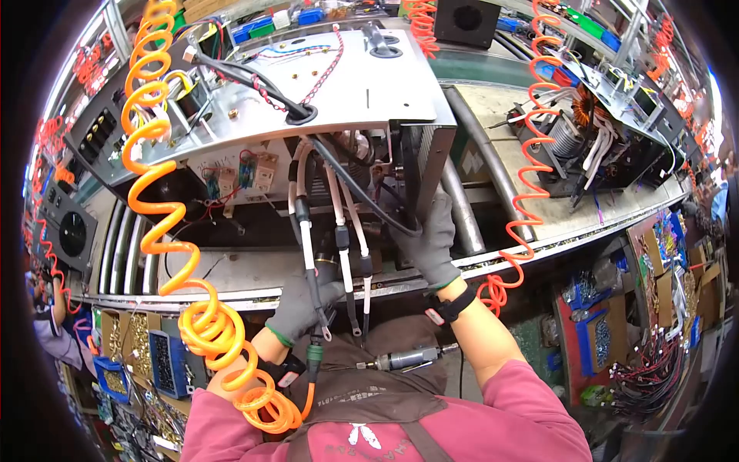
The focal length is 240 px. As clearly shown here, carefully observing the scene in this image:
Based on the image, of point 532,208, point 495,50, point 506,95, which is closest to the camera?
point 532,208

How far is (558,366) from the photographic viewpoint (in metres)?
0.881

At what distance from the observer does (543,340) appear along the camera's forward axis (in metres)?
0.960

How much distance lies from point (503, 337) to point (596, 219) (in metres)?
0.520

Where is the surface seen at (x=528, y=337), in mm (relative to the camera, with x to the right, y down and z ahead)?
(796, 584, 1015)

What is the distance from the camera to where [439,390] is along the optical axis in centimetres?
43.3

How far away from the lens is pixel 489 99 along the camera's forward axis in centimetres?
65.9

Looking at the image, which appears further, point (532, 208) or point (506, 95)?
point (506, 95)

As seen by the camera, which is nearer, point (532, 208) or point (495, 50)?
point (532, 208)

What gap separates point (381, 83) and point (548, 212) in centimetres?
51.2

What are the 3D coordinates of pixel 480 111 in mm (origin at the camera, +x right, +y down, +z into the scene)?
(309, -377, 634)

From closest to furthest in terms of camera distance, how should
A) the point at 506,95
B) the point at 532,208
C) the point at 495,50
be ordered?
the point at 532,208
the point at 506,95
the point at 495,50

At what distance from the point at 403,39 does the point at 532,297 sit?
4.176ft

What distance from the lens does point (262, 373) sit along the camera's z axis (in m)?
0.171

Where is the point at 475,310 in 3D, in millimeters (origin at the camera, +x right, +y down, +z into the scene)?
(137, 118, 320)

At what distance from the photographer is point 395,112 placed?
17.9 cm

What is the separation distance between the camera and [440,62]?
0.734 meters

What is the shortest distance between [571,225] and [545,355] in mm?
948

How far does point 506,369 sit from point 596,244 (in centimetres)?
108.5

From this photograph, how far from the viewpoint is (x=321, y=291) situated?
326 millimetres

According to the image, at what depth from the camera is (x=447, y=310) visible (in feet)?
1.096

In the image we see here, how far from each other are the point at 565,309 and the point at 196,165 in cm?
134.1
